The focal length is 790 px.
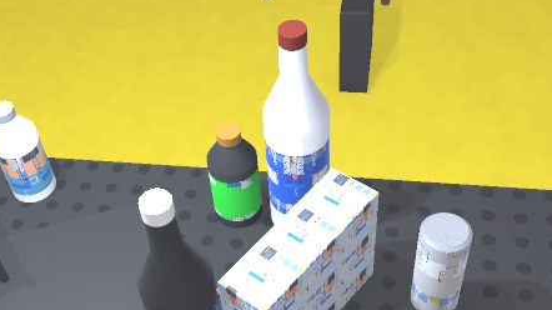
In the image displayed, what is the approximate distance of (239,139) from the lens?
0.949 metres

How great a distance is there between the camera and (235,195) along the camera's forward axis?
98.8 cm

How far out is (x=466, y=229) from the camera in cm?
85.0

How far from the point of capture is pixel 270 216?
3.433 feet

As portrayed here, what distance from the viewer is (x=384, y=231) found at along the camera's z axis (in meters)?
1.020

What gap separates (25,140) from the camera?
1.015 metres

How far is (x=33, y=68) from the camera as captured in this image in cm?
249.2

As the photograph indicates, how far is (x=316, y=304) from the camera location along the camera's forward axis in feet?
2.856

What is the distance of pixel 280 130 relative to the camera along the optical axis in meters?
0.889
